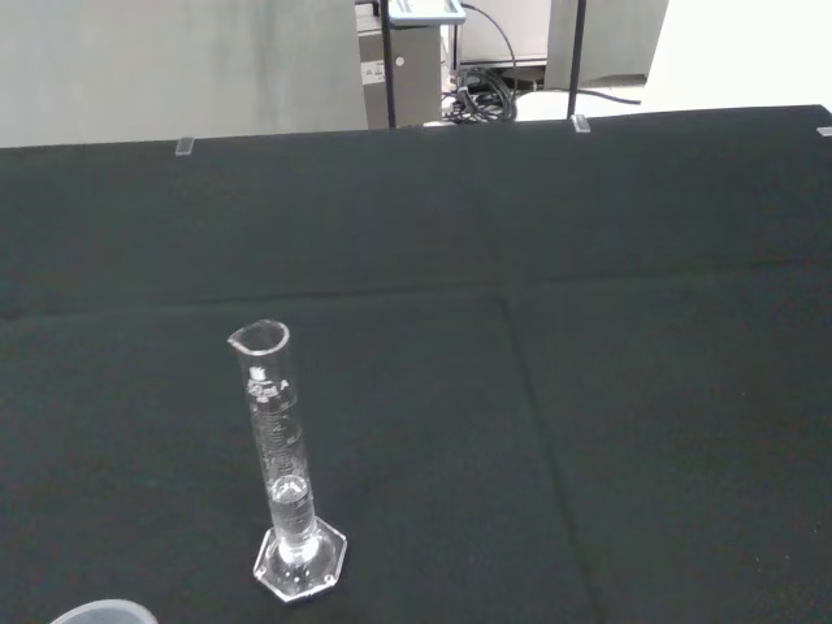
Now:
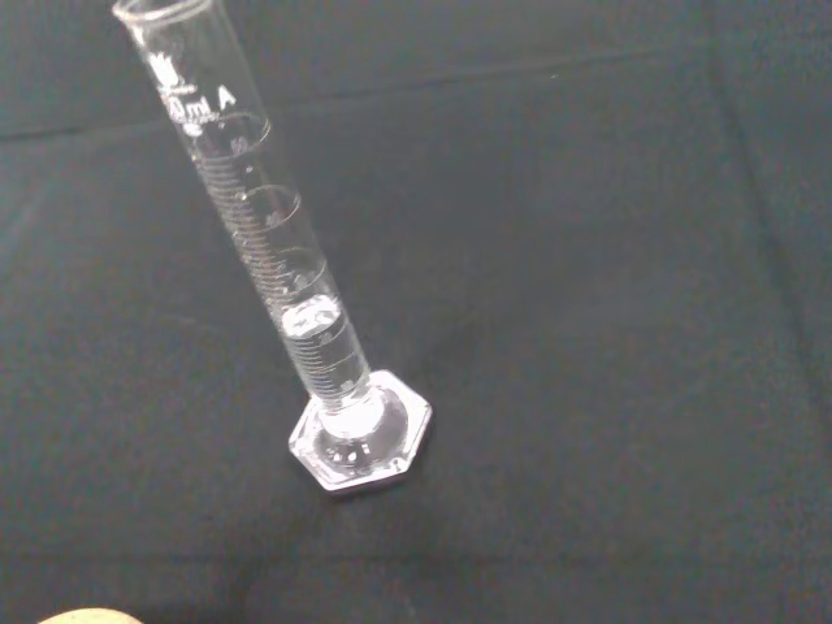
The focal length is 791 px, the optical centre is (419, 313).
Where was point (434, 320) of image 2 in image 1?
[339, 479]
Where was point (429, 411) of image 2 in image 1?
[346, 543]
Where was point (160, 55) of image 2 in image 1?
[257, 368]
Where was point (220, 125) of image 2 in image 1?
[277, 397]
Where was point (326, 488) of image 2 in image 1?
[283, 599]
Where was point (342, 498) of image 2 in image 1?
[294, 605]
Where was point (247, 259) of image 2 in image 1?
[266, 460]
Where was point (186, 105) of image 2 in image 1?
[264, 389]
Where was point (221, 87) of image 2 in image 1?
[283, 380]
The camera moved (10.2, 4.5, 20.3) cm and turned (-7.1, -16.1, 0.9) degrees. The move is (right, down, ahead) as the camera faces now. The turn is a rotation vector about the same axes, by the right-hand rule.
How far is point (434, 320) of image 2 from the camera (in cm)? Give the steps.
In image 1: (339, 479)
Lens distortion: small
Corrected for the turn = (339, 479) rotated by (7.1, 16.1, -0.9) degrees = (565, 379)
Disparity in x = 565 - 434 = 131 px
Pixels from centre = 565 - 419 = 146 px
Depth = (focal length * move right - pixels from centre * move ahead) / disparity = (791 * 10.2 - 146 * 20.3) / 131 = (8068.2 - 2963.8) / 131 = 5104.4 / 131 = 39.0 cm
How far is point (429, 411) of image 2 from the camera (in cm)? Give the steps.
In image 1: (346, 543)
Lens distortion: small
Corrected for the turn = (346, 543) rotated by (7.1, 16.1, -0.9) degrees = (572, 441)
Disparity in x = 572 - 429 = 143 px
Pixels from centre = 572 - 419 = 153 px
Depth = (focal length * move right - pixels from centre * move ahead) / disparity = (791 * 10.2 - 153 * 20.3) / 143 = (8068.2 - 3105.9) / 143 = 4962.3 / 143 = 34.7 cm
